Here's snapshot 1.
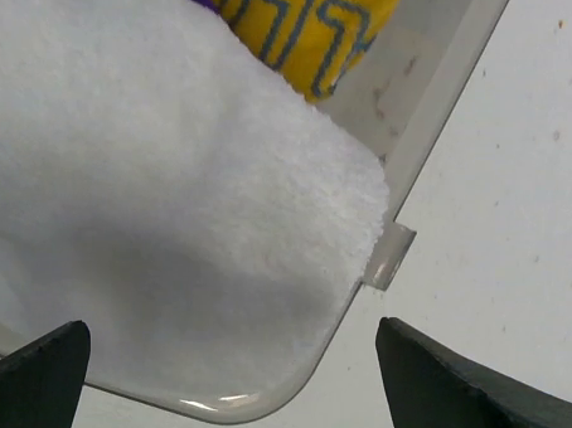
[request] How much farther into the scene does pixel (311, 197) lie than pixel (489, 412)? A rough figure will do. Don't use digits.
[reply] eight centimetres
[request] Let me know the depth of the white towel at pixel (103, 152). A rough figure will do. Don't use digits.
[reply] fifteen centimetres
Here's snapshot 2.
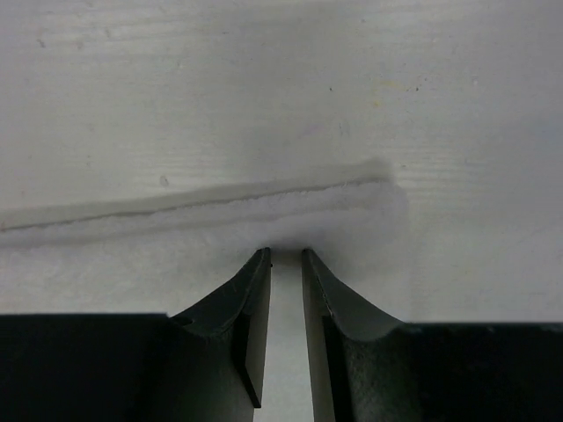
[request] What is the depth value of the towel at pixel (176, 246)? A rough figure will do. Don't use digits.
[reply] eighteen centimetres
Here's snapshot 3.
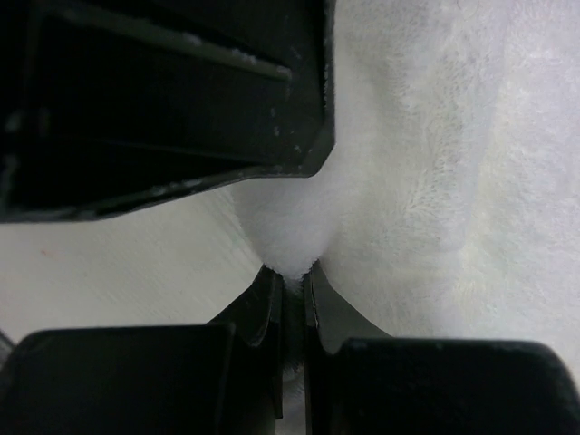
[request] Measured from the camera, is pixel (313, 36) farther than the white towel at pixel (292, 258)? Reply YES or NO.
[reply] NO
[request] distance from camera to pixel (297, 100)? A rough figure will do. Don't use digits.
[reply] eight centimetres
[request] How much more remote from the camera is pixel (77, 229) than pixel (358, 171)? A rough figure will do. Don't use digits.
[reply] four centimetres
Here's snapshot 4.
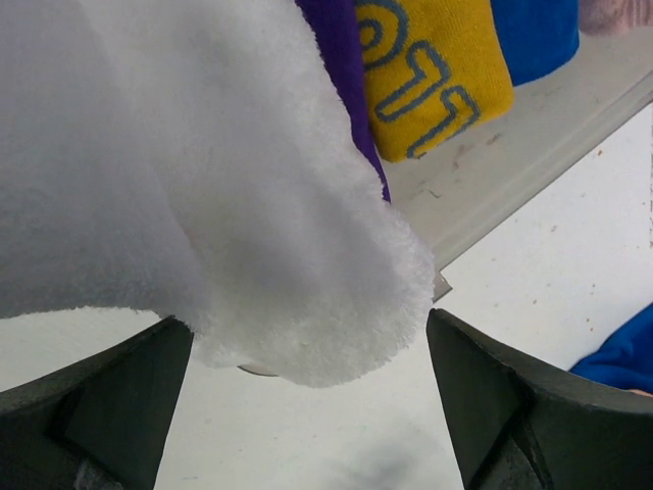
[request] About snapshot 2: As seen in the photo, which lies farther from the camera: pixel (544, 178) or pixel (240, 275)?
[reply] pixel (544, 178)
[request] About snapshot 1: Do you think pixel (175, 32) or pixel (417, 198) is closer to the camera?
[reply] pixel (175, 32)
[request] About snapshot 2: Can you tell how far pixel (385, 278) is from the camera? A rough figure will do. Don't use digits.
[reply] eighteen centimetres
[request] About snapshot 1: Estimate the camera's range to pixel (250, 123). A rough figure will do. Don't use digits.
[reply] sixteen centimetres
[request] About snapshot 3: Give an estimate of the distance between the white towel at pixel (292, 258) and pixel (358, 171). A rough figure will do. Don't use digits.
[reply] five centimetres
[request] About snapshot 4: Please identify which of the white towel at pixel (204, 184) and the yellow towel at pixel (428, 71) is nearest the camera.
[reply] the white towel
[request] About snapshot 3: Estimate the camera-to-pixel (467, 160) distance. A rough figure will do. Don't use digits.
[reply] thirteen centimetres
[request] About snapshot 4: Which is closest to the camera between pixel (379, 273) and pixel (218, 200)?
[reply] pixel (218, 200)
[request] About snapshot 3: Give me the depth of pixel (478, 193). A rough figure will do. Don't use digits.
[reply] fourteen centimetres
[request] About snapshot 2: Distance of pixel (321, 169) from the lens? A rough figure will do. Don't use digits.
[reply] sixteen centimetres
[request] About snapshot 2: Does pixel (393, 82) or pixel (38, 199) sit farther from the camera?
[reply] pixel (38, 199)
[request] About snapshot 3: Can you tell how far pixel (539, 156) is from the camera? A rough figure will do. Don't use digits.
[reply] fourteen centimetres
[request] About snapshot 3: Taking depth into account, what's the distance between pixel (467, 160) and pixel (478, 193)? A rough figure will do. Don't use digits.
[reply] two centimetres
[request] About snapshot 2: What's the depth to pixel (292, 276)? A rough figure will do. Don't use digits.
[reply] nineteen centimetres
